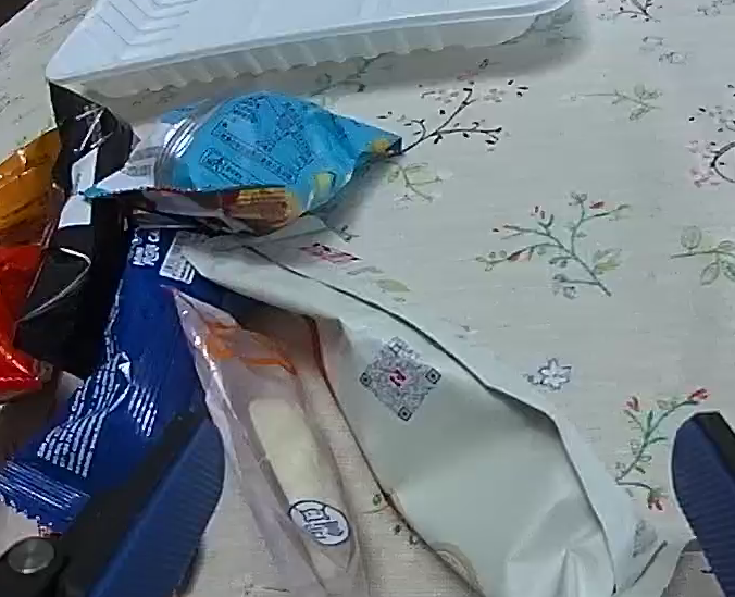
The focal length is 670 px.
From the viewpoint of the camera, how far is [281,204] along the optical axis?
0.20 metres

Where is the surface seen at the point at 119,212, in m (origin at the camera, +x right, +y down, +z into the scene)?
(-0.086, -0.028, 0.218)

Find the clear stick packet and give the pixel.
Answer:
[288,467]

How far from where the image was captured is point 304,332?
217 millimetres

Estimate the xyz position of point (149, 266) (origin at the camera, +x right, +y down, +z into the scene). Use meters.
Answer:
(-0.070, -0.009, 0.206)

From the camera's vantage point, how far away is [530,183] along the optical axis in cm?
23.1

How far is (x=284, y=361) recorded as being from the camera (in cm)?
19.6

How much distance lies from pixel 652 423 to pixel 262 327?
123 millimetres

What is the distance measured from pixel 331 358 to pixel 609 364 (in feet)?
0.26

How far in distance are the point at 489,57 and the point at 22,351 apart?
0.732 ft

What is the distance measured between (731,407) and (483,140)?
0.14m

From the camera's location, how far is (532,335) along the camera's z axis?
19.6 centimetres

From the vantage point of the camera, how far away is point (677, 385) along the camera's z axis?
0.560 ft

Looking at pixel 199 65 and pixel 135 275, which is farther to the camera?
pixel 199 65

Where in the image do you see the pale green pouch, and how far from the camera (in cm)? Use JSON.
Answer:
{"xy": [473, 413], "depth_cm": 15.2}

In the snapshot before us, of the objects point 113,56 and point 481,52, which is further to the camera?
point 113,56

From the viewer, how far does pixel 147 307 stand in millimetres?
196

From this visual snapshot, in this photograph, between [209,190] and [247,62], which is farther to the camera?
[247,62]

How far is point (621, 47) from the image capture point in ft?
0.86
